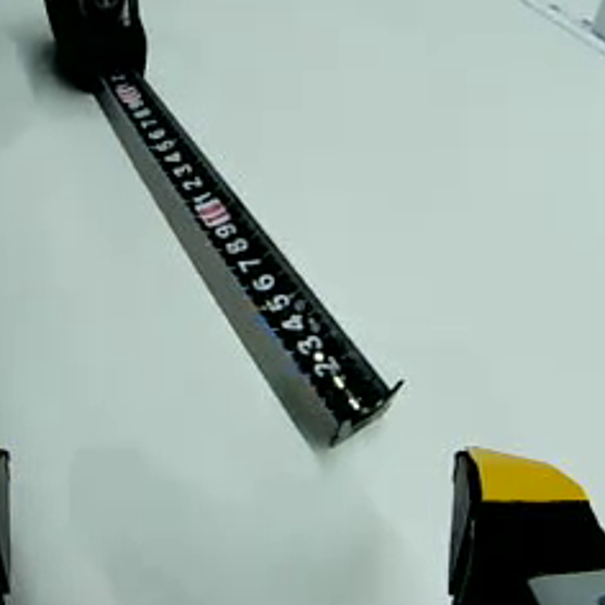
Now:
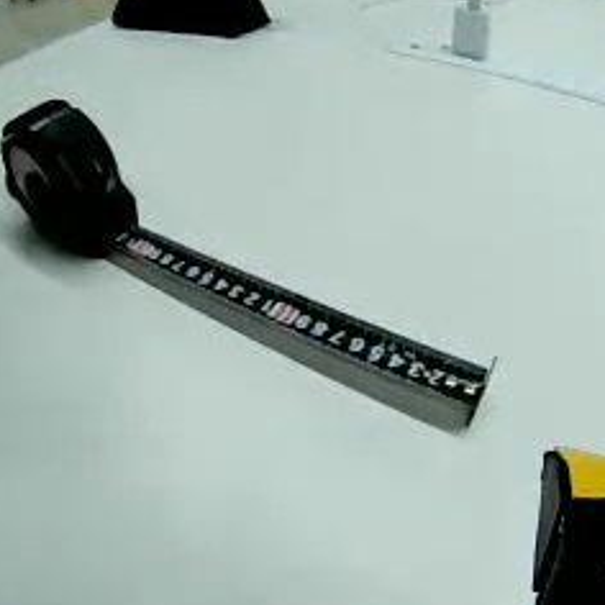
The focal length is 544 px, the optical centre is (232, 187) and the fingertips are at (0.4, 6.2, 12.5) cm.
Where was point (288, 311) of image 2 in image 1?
[218, 212]
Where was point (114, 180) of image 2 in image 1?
[129, 18]
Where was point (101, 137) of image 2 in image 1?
out of view
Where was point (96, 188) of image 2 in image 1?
[104, 18]
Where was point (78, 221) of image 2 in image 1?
[80, 47]
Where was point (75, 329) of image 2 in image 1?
[23, 149]
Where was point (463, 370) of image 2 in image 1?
[362, 375]
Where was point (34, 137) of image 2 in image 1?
out of view
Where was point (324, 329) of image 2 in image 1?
[241, 248]
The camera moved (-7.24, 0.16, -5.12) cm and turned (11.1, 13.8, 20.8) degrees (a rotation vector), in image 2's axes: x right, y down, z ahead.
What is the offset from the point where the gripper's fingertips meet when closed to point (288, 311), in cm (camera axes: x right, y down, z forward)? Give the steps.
Same point in image 1: (218, 212)
Lens distortion: small
With the camera's turn undone = (218, 212) rotated by (-11.1, -13.8, -20.8) degrees = (114, 349)
Shift in x = 114 - 288 = -174 px
Pixels from centre = 114 - 232 = -118 px
Depth = (focal length × move right - pixels from centre × move ahead) / shift = (544 × (-7.24) - (-118) × (-5.12)) / (-174) = (-3938.56 - 604.16) / (-174) = -4542.72 / (-174) = 26.1 cm
Right of the camera ≈ 2.7 cm
Down from the camera ≈ 6.1 cm
From the fingertips = (right, down, depth) - fingertips = (2.7, 6.1, 26.1) - (0.4, 6.2, 12.5) = (2.3, -0.1, 13.6) cm
Between the fingers? no
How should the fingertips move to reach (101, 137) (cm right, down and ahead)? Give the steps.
Same point in image 1: out of view, so can't triangulate
Estimated depth ≈ 31.1 cm
Right of the camera ≈ -7.7 cm
Down from the camera ≈ -3.0 cm
From the fingertips = (right, down, depth) - fingertips = (-7.7, -3.0, 31.1) - (0.4, 6.2, 12.5) = (-8.1, -9.2, 18.6) cm
Between the fingers? no
